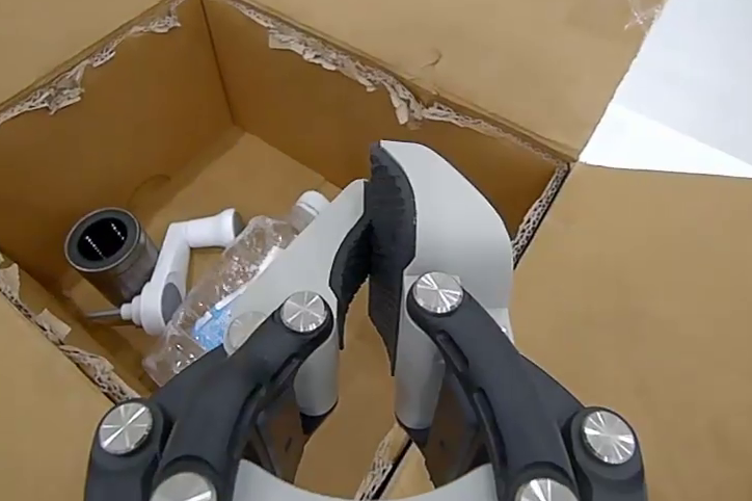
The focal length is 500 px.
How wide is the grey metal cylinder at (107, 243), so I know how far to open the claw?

around 62 mm

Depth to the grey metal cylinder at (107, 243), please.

around 364 mm

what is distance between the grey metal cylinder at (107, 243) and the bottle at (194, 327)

around 92 mm

